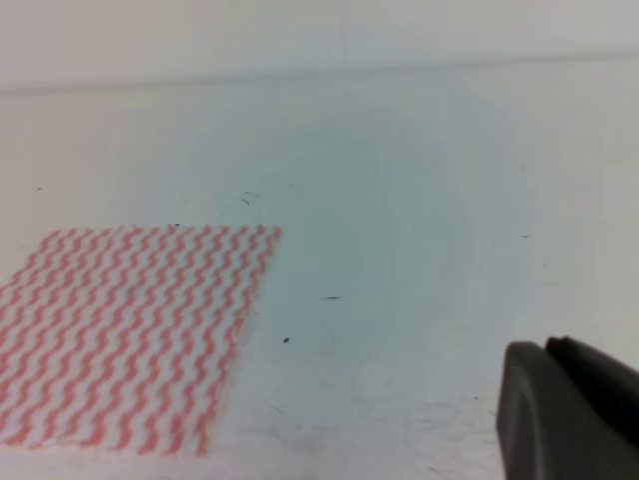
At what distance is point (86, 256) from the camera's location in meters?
0.410

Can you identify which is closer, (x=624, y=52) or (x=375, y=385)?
(x=375, y=385)

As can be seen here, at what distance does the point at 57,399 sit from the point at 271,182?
0.222 m

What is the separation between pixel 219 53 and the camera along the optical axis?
61.1 centimetres

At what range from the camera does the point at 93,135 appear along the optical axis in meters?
0.563

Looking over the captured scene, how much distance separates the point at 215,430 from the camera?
11.26 inches

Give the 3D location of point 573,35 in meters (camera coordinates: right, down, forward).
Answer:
(0.246, -0.206, 0.569)

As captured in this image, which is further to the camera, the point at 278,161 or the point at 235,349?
the point at 278,161

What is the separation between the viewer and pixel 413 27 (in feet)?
1.899

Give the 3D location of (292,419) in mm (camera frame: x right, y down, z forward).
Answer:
(-8, 76, 286)

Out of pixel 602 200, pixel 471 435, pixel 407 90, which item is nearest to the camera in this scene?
pixel 471 435

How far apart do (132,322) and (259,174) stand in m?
0.172

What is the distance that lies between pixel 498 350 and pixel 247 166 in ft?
0.855

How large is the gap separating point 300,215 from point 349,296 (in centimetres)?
9.4

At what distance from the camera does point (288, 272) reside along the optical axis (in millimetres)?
375

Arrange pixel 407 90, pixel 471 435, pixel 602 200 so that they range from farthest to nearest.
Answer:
pixel 407 90, pixel 602 200, pixel 471 435

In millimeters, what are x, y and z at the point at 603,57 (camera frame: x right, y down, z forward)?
(276, -187, 571)

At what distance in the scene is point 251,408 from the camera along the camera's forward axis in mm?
294

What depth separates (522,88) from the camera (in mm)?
545

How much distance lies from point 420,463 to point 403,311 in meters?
0.095

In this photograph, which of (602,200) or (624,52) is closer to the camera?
(602,200)

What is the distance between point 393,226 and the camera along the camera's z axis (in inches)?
15.78

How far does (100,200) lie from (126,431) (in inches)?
8.95
